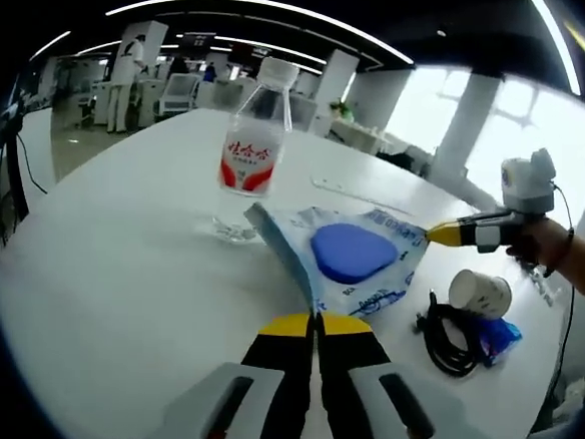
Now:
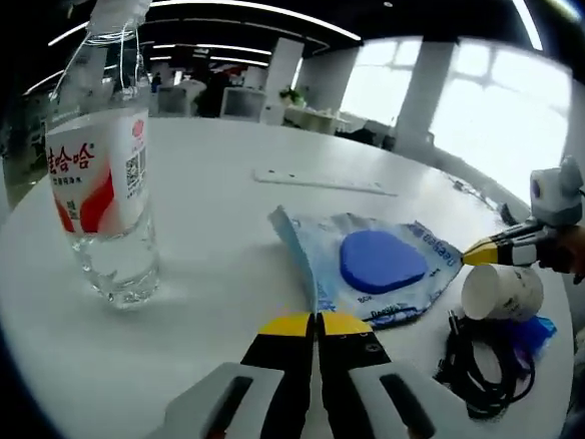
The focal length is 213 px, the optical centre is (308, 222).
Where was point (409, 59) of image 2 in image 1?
[456, 90]
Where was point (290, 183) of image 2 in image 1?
[338, 191]
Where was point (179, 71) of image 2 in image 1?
[237, 67]
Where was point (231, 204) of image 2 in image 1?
[298, 197]
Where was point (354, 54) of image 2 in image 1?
[405, 77]
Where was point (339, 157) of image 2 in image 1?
[376, 177]
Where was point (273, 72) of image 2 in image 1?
[326, 82]
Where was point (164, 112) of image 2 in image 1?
[218, 104]
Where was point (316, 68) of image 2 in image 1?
[367, 85]
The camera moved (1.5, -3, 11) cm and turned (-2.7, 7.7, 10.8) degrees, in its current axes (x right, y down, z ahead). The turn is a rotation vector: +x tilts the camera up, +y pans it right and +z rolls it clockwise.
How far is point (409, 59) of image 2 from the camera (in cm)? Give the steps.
In image 1: (456, 90)
Lens distortion: too large to triangulate
Depth by eye ≈ 240.5 cm
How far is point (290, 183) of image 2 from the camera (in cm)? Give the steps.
In image 1: (338, 191)
Lens distortion: small
With the camera's turn undone = (338, 191) rotated by (2.7, -7.7, -10.8) degrees = (302, 179)
Shift in x = 302 - 290 = 12 px
Pixels from centre = 302 - 308 = -6 px
Depth = (focal length * move right - pixels from centre * move ahead) / shift = (213 * 1.5 - (-6) * 11) / 12 = (319.5 - (-66)) / 12 = 385.5 / 12 = 32.1 cm
